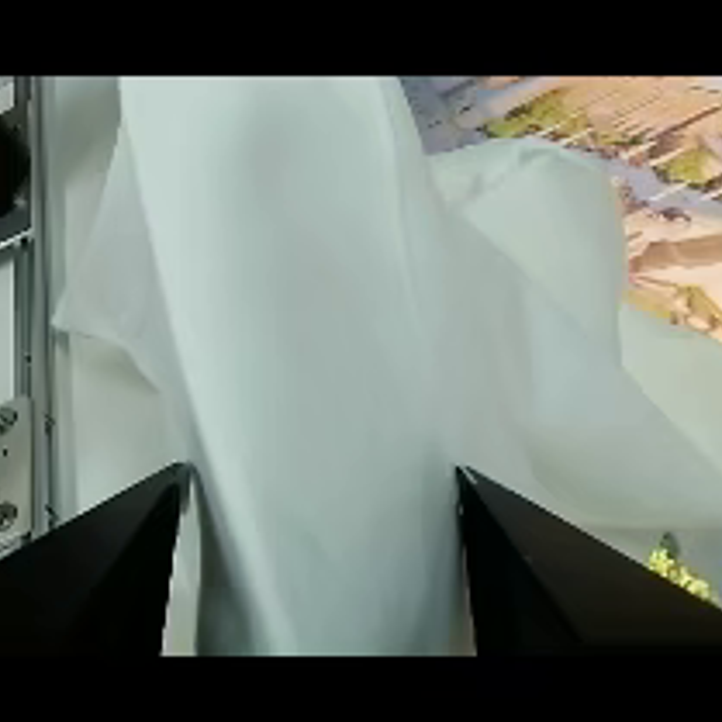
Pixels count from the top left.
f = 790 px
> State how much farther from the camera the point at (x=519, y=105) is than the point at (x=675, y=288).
11.1 centimetres
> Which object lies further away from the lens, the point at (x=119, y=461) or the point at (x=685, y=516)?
the point at (x=119, y=461)
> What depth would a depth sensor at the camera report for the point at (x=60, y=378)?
52.2 centimetres
